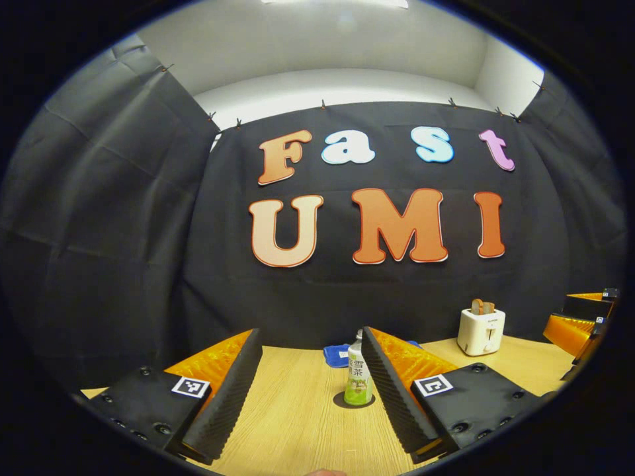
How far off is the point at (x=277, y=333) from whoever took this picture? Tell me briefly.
Roughly 676 millimeters.
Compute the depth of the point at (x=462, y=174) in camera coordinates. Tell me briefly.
Approximately 718 millimeters.
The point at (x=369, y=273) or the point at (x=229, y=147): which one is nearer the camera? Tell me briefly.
The point at (x=369, y=273) is closer to the camera.
